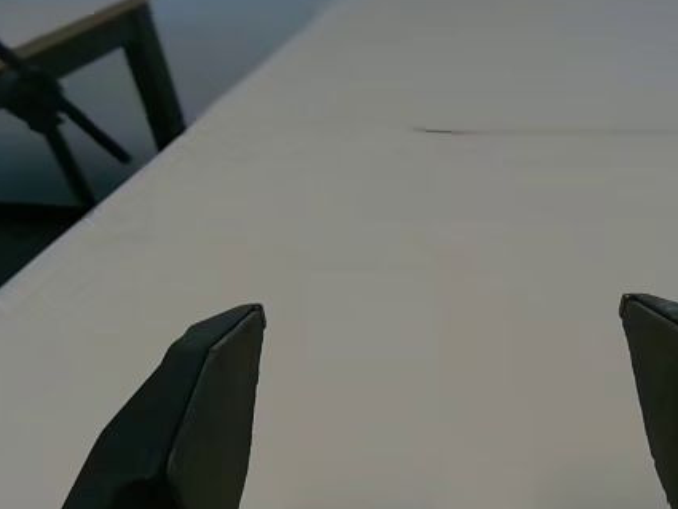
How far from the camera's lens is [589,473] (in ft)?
0.63

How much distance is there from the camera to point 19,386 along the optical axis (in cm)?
27.0

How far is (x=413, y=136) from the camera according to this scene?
0.45 m

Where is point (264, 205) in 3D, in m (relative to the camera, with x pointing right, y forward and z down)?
(-0.044, 0.388, -0.029)

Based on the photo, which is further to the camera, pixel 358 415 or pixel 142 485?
pixel 358 415

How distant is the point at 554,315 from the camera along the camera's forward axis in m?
0.26

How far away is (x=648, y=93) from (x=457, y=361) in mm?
325

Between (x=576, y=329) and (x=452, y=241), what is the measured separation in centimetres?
9.0

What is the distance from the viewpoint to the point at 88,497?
0.07m

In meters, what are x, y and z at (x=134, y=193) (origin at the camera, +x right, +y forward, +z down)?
(-0.130, 0.424, -0.038)

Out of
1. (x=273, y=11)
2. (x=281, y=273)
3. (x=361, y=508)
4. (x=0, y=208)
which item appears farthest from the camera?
(x=0, y=208)

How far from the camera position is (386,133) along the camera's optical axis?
1.510ft

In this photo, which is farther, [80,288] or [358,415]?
[80,288]

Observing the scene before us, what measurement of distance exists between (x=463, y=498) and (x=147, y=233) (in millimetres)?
251

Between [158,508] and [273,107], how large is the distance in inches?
19.09

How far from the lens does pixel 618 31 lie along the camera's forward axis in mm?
592

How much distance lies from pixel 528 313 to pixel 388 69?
37.8cm

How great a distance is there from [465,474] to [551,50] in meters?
0.48

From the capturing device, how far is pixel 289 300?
298 mm

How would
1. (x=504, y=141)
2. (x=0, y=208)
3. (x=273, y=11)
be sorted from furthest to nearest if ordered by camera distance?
1. (x=0, y=208)
2. (x=273, y=11)
3. (x=504, y=141)

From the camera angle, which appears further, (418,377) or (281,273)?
(281,273)

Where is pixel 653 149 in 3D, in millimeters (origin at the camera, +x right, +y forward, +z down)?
(197, 383, -67)

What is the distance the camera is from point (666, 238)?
0.30m
